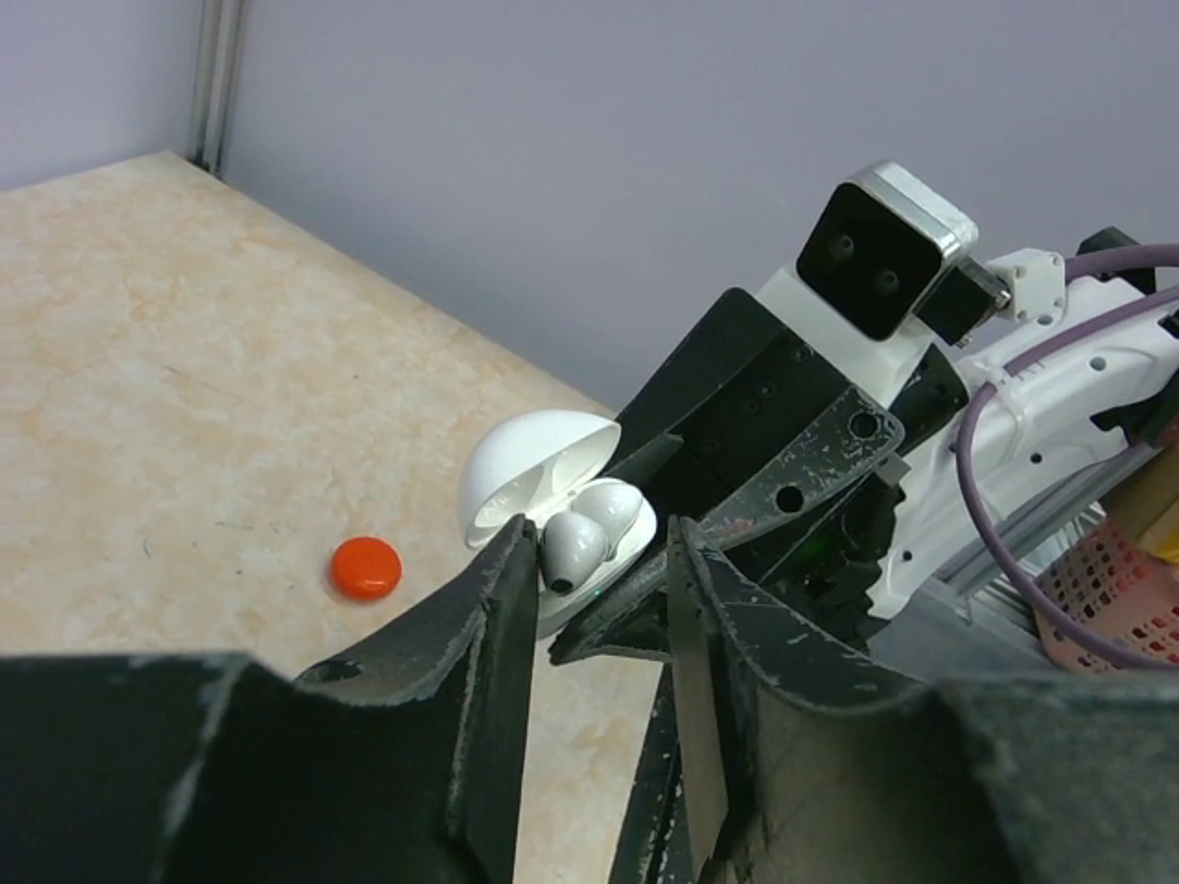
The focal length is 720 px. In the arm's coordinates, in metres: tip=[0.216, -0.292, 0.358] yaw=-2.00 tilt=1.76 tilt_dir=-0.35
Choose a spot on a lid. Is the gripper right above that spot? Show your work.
Lid: pixel (538, 455)
Spot straight below the gripper: (594, 550)
Error right in the picture ≈ -0.017 m
Error up in the picture ≈ 0.012 m
Picture right, in the arm's axes = (cos(yaw), sin(yaw)) = (cos(-2.00), sin(-2.00)) = (-0.416, -0.909)
Picture up, in the arm's axes = (-sin(yaw), cos(yaw)) = (0.909, -0.416)
Move = error right * picture right + error up * picture up = -0.017 * (-0.416, -0.909) + 0.012 * (0.909, -0.416) = (0.018, 0.010) m
New position = tip + move = (0.216, -0.292) + (0.018, 0.010) = (0.234, -0.282) m
Distance to move = sqrt(0.018^2 + 0.010^2) = 0.021 m
Lined up (within 0.02 m)? 0.021 >= 0.02, so no
